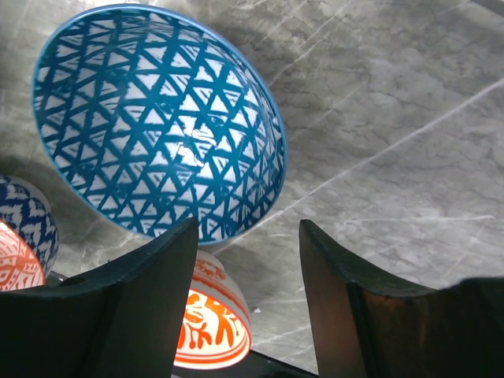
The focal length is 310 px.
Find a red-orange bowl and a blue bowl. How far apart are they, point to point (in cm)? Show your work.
Red-orange bowl: pixel (209, 331), depth ≈ 26.9 cm
Blue bowl: pixel (158, 119), depth ≈ 18.2 cm
Offset across the image ≈ 16.6 cm
Depth offset = 26.9 - 18.2 = 8.7 cm
Distance = √(offset across the image² + depth offset²) = √(16.6² + 8.7²) = 18.7 cm
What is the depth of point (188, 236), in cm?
12.8
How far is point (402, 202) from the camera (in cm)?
20.5
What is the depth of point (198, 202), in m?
0.19
